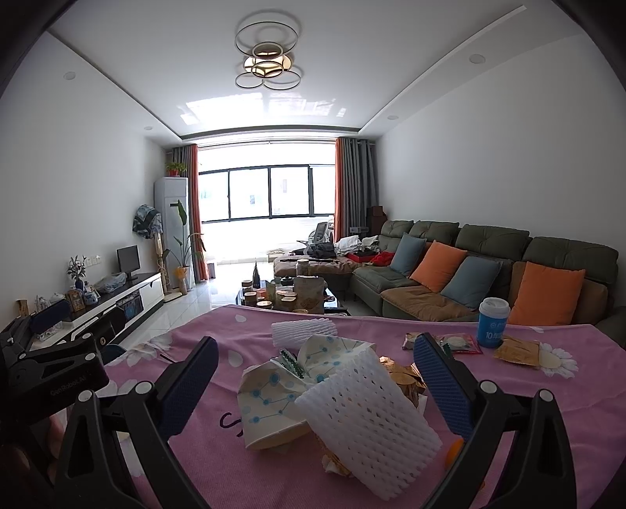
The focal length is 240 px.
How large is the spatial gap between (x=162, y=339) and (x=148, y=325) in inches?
86.13

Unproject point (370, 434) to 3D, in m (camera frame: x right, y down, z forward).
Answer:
(0.039, 0.115, 0.140)

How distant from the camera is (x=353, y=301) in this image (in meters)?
2.496

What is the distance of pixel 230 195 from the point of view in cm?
475.4

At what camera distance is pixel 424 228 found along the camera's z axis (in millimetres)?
2214

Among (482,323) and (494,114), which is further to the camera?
(494,114)

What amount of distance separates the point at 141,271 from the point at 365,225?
133.25 inches

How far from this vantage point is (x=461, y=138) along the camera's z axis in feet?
5.521

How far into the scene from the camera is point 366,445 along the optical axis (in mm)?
134

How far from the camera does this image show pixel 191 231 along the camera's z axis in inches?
130.64

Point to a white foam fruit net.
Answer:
[372,423]

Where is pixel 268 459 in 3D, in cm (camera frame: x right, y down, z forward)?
(-4.2, 16.9, 16.6)

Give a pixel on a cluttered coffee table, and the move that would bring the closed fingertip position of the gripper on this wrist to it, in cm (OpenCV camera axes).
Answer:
(290,296), offset (-12.8, 8.6, 106.1)

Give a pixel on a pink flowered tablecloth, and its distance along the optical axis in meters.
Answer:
(225, 378), 0.284 meters

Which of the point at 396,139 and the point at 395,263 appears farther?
the point at 396,139

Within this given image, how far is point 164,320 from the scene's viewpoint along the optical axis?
213.4cm

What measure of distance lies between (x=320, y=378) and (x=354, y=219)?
3.708 meters

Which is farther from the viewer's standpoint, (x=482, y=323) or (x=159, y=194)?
(x=159, y=194)

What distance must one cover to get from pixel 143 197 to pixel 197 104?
4.845 ft

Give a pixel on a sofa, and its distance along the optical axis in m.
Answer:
(502, 282), 1.150 m

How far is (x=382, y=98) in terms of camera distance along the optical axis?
2.211 meters
